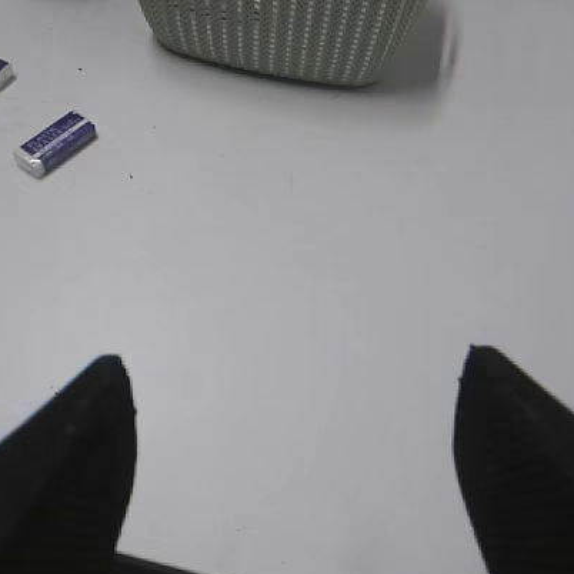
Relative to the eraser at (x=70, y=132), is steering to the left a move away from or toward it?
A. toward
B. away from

A

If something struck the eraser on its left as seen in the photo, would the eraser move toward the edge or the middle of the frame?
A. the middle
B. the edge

A

